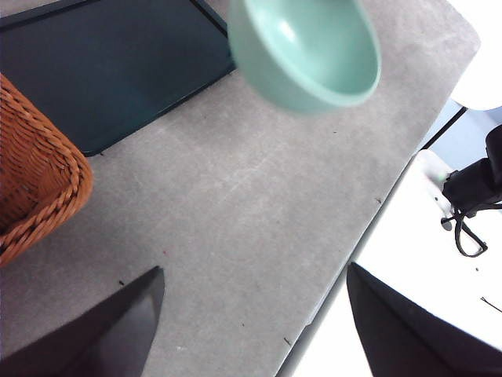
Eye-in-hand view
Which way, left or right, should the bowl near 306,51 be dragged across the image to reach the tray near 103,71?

left

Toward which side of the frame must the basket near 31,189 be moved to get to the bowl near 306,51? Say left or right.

right

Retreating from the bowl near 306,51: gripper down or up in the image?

down

